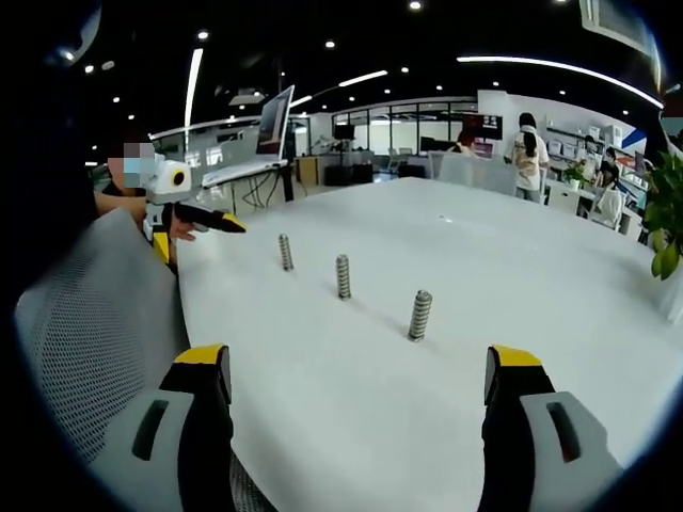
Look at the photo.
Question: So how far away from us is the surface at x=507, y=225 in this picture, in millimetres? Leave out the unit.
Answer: 508

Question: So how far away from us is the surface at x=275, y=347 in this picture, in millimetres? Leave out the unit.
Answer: 210

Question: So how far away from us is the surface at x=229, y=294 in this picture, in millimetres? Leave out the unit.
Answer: 292

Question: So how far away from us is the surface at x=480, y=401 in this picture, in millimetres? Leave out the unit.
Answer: 136

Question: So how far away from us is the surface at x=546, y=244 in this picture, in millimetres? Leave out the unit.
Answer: 393

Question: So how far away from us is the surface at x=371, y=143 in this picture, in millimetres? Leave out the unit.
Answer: 5804

